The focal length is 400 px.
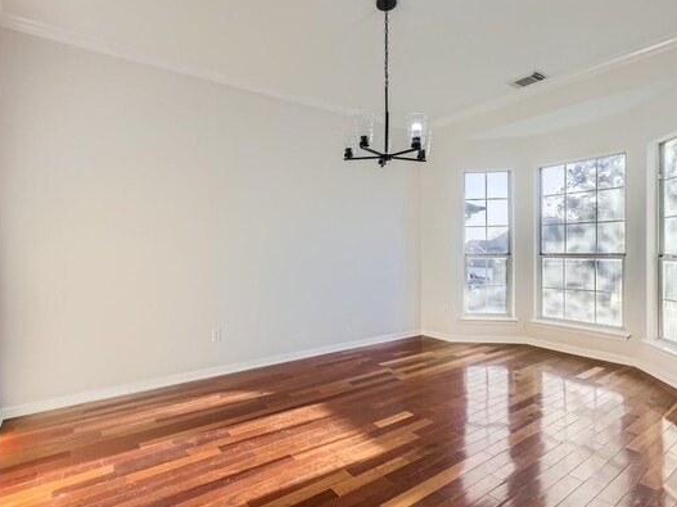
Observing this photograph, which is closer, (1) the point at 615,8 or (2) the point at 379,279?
(1) the point at 615,8

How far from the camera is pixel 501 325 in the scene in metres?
5.17

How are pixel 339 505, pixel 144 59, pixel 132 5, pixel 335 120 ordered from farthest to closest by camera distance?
pixel 335 120, pixel 144 59, pixel 132 5, pixel 339 505

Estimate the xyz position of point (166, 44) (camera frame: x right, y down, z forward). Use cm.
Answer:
(-142, -173, 330)

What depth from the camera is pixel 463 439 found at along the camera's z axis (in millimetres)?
2635

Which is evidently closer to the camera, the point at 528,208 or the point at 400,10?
the point at 400,10

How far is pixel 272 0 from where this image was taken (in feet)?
8.99

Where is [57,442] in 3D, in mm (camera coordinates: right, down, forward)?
(-1832, 1228, 2661)

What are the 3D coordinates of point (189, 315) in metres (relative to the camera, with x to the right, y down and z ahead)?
(-1.39, 0.57, 3.77)

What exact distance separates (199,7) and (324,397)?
313 cm

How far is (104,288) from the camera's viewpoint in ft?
11.1

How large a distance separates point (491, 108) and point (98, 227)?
4.34 m

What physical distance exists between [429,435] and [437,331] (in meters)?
2.83

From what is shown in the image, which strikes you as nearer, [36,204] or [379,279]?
[36,204]

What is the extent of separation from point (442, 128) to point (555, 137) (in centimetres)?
138

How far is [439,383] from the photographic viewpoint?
3.69 m

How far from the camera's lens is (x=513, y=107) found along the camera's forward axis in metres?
4.55

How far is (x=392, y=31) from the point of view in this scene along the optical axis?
3.12 meters

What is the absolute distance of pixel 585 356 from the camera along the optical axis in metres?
4.49

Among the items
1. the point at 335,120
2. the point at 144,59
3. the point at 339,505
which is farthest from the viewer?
the point at 335,120

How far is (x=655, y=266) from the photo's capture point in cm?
394

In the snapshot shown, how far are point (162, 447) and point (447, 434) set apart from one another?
185 cm

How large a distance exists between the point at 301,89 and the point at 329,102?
1.48ft
